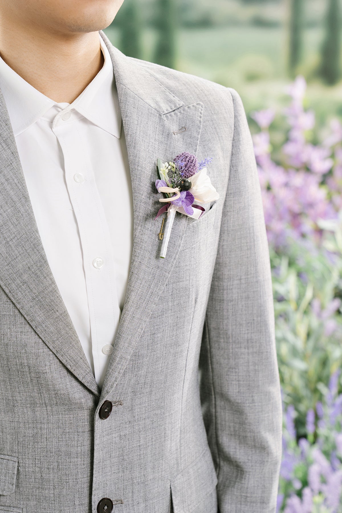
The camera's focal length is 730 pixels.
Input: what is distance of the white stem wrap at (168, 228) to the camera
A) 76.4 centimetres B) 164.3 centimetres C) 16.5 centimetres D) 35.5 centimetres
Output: A)
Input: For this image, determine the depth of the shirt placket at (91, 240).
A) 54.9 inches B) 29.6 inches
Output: B)
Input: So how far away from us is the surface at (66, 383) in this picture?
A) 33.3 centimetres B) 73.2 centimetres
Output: B)
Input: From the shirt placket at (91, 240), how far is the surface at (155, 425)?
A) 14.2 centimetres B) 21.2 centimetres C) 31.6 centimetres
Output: B)
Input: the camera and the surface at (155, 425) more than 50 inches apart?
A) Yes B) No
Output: B)
